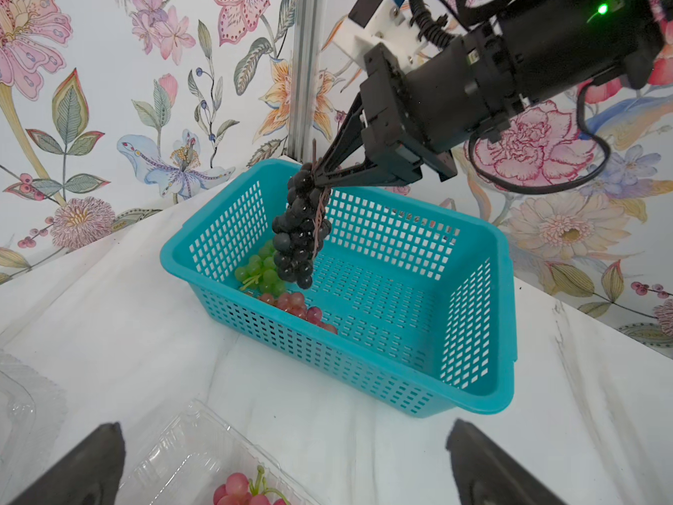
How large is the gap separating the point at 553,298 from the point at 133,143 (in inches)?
25.84

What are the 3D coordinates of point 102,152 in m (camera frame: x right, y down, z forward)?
(-0.332, -0.133, 0.432)

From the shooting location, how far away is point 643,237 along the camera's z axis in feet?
1.69

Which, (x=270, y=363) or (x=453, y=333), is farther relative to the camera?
(x=453, y=333)

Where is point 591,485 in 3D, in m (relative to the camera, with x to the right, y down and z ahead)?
(0.237, 0.207, 0.358)

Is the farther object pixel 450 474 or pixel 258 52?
pixel 258 52

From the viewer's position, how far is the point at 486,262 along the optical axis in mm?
438

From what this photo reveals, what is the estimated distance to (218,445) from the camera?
30.9 cm

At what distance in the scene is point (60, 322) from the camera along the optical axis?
363 mm

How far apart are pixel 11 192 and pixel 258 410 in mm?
391

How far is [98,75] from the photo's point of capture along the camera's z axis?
389 millimetres

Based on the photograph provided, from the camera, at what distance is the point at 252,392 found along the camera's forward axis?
35.2cm

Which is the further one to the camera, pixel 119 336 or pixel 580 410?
pixel 580 410

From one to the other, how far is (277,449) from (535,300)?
1.370ft

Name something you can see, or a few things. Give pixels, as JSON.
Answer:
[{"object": "basket", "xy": [330, 360]}]

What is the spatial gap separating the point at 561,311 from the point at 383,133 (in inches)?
17.56

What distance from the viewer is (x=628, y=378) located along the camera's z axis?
1.507 feet

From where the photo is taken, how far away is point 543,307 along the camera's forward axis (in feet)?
1.73
